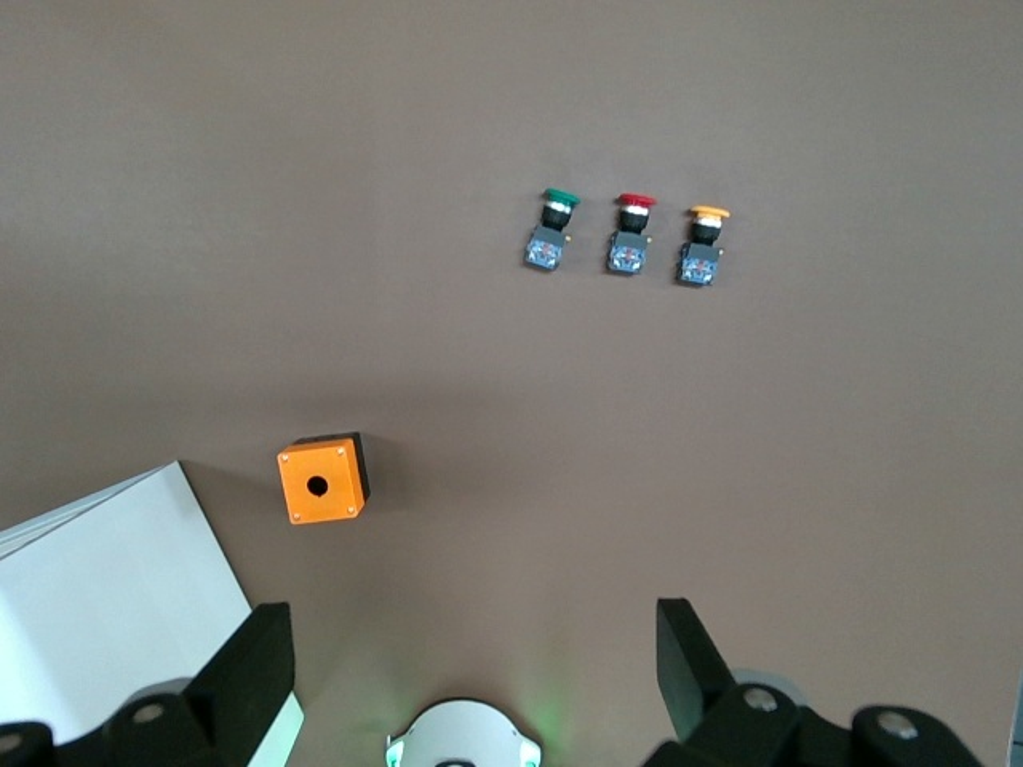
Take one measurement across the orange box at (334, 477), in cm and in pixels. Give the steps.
Physical size ≈ 8.4 cm
Opposite edges: (283, 485), (365, 473)
Size in pixels = sqrt((365 - 283)^2 + (485 - 473)^2) = 83 px
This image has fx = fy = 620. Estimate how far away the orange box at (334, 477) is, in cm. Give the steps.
Distance from the camera = focal length * physical size / size in pixels = 620 * 8.4 / 83 = 62.7 cm
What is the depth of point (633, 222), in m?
0.63
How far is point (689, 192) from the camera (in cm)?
65.1
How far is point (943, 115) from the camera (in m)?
0.64
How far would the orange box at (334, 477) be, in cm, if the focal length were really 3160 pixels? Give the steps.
Distance from the camera = focal length * physical size / size in pixels = 3160 * 8.4 / 83 = 319.8 cm
